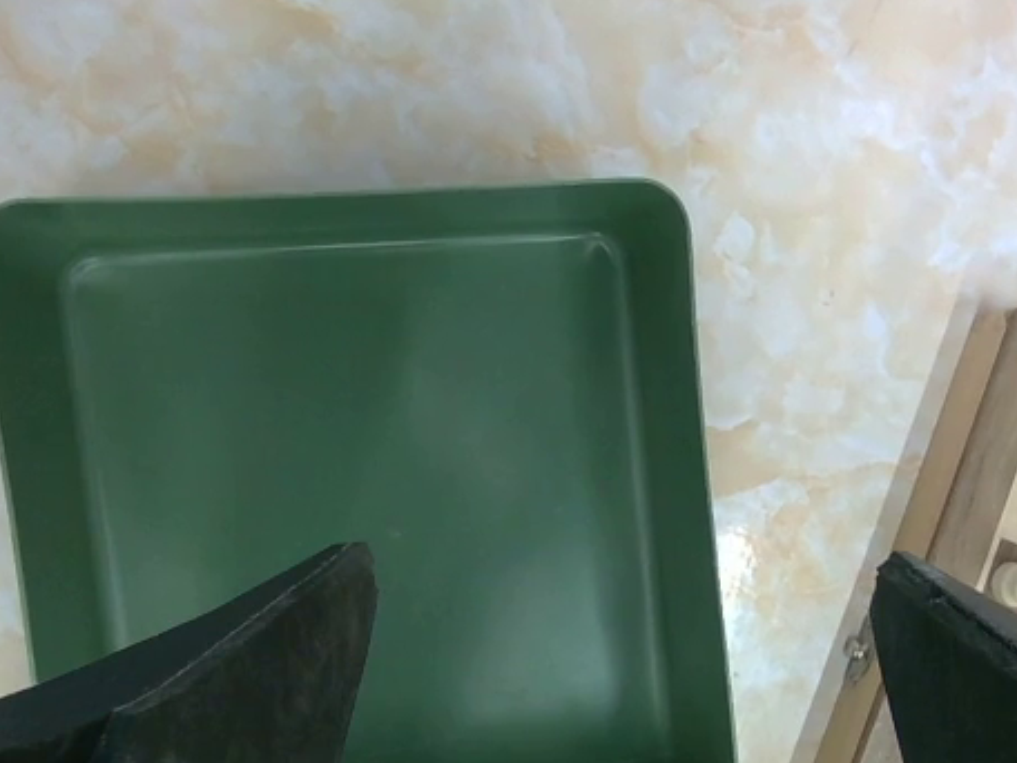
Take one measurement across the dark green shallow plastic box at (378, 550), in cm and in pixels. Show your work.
Actual size ~ 18.3 cm
Edge pixels: (24, 583), (710, 520)
Apparent size = sqrt((710 - 24)**2 + (583 - 520)**2) = 689 px
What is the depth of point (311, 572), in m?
0.129
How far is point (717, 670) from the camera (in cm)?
26.4
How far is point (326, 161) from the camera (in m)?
0.278
